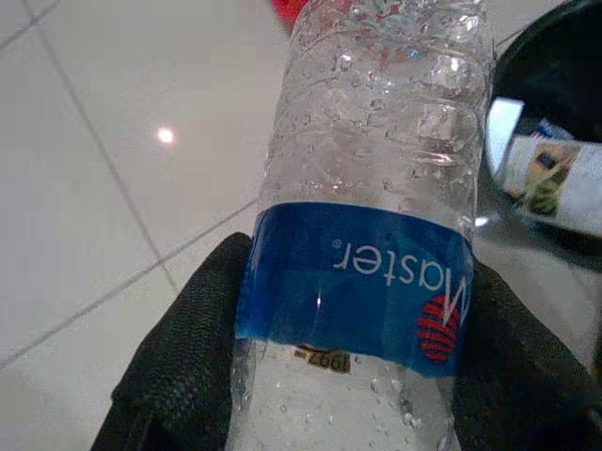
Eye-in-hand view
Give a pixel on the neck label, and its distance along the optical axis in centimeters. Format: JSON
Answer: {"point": null, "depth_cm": null}
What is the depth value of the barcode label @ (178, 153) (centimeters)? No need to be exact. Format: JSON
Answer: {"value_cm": null}
